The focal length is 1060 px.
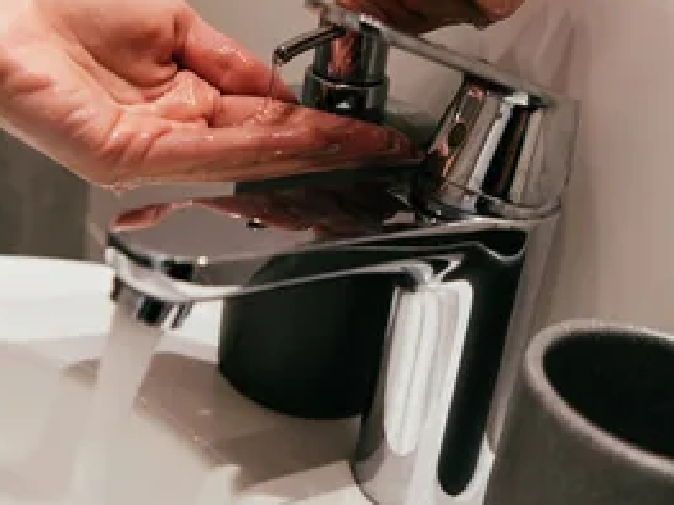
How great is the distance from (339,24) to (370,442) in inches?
6.8

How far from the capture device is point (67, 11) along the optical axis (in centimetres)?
46

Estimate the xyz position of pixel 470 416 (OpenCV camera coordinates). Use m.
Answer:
(0.05, 0.06, 0.44)

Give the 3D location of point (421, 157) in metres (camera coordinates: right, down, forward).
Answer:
(0.03, -0.04, 0.43)

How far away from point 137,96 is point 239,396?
0.50 feet

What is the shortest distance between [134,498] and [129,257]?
20cm

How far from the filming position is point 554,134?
0.39 meters

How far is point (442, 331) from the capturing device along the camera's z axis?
42 centimetres

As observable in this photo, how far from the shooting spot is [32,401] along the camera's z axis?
527mm

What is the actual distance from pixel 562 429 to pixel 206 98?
9.1 inches

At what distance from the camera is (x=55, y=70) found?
43 cm

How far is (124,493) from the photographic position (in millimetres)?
502

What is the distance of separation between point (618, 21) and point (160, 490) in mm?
283

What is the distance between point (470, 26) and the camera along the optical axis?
0.49m

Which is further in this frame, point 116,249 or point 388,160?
point 388,160

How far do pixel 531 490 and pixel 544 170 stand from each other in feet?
0.38

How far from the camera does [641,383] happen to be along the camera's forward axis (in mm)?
378

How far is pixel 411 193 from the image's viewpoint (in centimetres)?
42

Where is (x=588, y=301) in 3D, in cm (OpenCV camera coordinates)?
(10, 2, 45)

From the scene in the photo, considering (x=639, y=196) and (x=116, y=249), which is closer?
(x=116, y=249)
